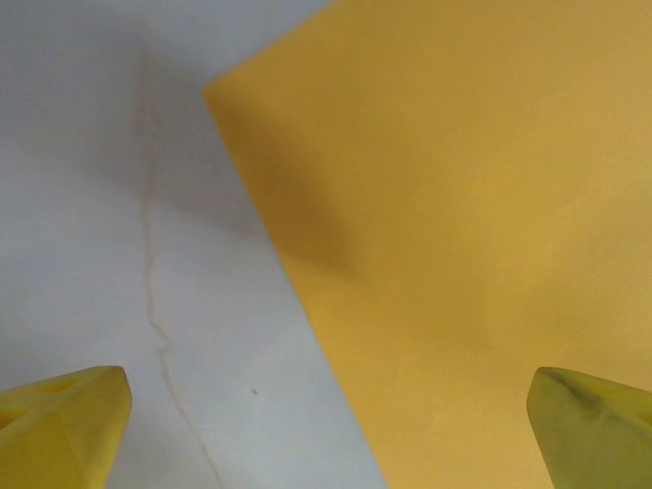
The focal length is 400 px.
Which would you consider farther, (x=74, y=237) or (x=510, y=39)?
(x=74, y=237)

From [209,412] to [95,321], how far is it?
0.063 metres

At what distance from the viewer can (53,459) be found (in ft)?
0.230

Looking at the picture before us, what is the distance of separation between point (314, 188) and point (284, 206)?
11 mm

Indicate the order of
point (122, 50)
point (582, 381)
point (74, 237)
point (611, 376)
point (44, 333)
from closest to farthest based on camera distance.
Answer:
point (582, 381)
point (611, 376)
point (122, 50)
point (74, 237)
point (44, 333)

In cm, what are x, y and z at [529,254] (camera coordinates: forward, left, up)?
(9.9, -5.1, -0.2)

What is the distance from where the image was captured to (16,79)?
0.466ft

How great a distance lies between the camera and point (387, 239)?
111 millimetres

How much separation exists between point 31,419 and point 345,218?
0.268 ft

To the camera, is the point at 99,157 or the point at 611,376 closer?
the point at 611,376

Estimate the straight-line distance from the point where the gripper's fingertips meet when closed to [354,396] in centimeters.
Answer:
4.3

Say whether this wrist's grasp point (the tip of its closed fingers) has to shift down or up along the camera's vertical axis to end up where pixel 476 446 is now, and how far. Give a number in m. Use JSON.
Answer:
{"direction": "down", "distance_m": 0.029}

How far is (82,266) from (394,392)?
5.17 inches

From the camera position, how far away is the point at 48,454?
0.069 m

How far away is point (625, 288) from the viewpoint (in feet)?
0.308

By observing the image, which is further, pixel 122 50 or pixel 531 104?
pixel 122 50

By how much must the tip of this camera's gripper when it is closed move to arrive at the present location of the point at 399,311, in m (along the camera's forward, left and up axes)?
(0.023, -0.021, 0.014)

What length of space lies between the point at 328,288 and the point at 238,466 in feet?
0.317

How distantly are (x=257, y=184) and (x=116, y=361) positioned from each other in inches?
4.38

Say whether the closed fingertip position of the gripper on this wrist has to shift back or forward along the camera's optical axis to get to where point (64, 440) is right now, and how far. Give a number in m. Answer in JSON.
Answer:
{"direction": "back", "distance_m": 0.021}

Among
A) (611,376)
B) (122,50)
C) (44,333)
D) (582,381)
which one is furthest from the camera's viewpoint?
(44,333)

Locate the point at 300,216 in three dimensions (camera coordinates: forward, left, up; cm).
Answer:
(11.9, 0.7, 0.8)

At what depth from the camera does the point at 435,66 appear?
0.094m

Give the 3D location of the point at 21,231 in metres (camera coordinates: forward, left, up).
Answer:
(0.168, 0.128, 0.005)

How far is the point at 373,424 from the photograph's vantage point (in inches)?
5.26

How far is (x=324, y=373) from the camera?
0.440 ft

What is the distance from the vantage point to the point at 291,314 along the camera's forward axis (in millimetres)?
131
